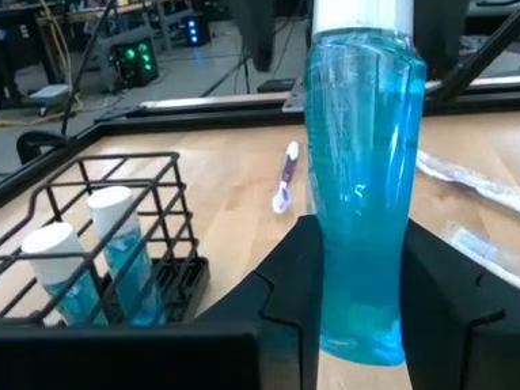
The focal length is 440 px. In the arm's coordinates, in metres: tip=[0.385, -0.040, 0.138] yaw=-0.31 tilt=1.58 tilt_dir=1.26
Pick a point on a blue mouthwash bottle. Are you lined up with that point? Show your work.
Blue mouthwash bottle: pixel (357, 150)
Where the gripper would land if lowered straight down: (351, 230)
Error right in the picture ≈ 0.002 m
Error up in the picture ≈ -0.012 m, after correcting for the viewing angle (in raw pixels, the point is above the landing spot)
Picture right, in the arm's axes = (cos(yaw), sin(yaw)) = (cos(-0.31), sin(-0.31)) = (0.952, -0.305)
Picture up, in the arm's axes = (-sin(yaw), cos(yaw)) = (0.305, 0.952)
Move = error right · picture right + error up · picture up = 0.002 · (0.952, -0.305) + (-0.012) · (0.305, 0.952) = (-0.002, -0.012) m
Target = tip + move = (0.385, -0.040) + (-0.002, -0.012) = (0.383, -0.052) m
Distance to move = √((-0.002)² + (-0.012)²) = 0.012 m
Lined up (within 0.02 m)? 0.012 < 0.02, so yes
